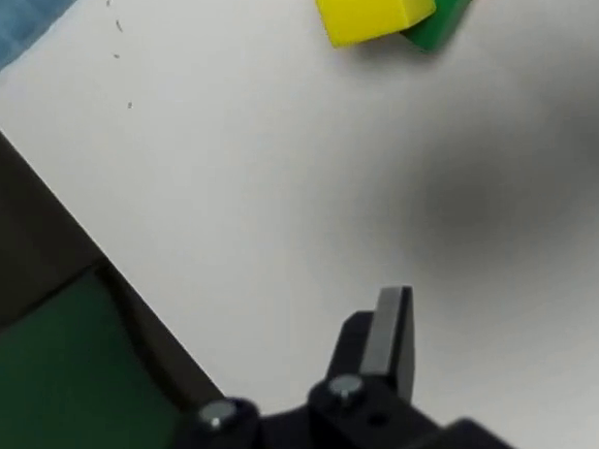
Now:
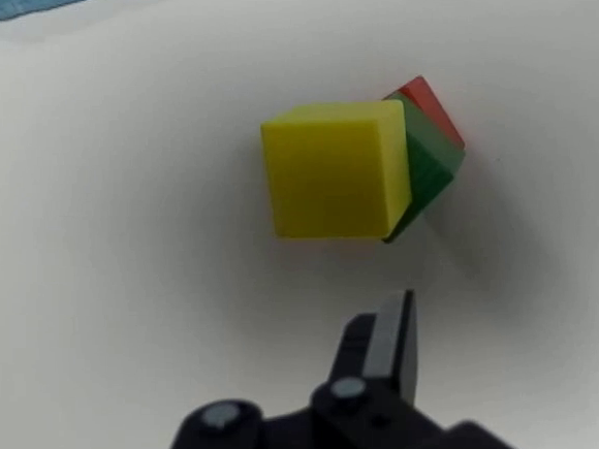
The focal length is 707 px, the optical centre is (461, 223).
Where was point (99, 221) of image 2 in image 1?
[238, 106]
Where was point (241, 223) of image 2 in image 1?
[338, 85]
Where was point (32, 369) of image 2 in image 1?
[218, 236]
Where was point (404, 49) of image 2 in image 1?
out of view
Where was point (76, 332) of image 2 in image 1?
[241, 201]
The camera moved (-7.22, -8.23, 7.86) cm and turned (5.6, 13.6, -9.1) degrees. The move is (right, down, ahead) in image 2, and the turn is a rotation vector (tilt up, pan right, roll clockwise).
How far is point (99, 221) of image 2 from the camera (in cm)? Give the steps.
Same point in image 1: (238, 106)
Lens distortion: small
With the camera's turn undone = (238, 106) rotated by (-5.6, -13.6, 9.1) degrees = (59, 116)
Shift in y = 116 − 221 = -105 px
Pixels from centre = 116 − 223 = -107 px
Depth = (focal length × move down − pixels from centre × move ahead) ÷ shift = (707 × (-8.23) − (-107) × 7.86) ÷ (-105) = (-5818.61 − (-841.02)) ÷ (-105) = -4977.59 ÷ (-105) = 47.4 cm
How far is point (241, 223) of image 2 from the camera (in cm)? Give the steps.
Same point in image 1: (338, 85)
Lens distortion: small
With the camera's turn undone = (338, 85) rotated by (-5.6, -13.6, 9.1) degrees = (178, 116)
Shift in y = 116 − 223 = -107 px
Pixels from centre = 116 − 223 = -107 px
Depth = (focal length × move down − pixels from centre × move ahead) ÷ shift = (707 × (-8.23) − (-107) × 7.86) ÷ (-107) = (-5818.61 − (-841.02)) ÷ (-107) = -4977.59 ÷ (-107) = 46.5 cm
